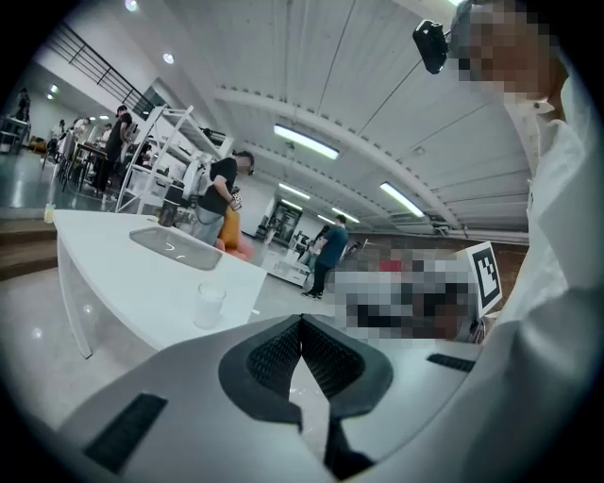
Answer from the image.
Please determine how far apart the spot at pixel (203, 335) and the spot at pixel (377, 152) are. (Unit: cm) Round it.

284 centimetres

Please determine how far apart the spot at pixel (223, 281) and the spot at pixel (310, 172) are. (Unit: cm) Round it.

398 centimetres

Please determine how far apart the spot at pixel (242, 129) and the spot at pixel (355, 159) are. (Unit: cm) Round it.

283 centimetres

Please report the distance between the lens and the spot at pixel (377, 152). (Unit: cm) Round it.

199 centimetres

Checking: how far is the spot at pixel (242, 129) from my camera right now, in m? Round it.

2.89 metres

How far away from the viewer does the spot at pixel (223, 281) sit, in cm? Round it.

44 centimetres

